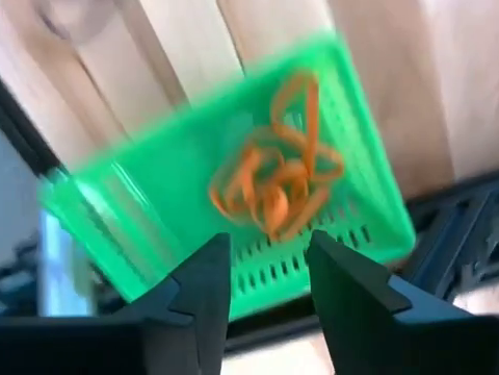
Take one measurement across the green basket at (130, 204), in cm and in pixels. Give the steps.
Real size ≈ 15.0 cm
Edges: (103, 270), (378, 138)
Size in the image = √((378 − 103)² + (270 − 138)²) = 305 px
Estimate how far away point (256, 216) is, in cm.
20.8
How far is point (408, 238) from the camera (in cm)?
16.3
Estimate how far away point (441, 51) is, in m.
0.18
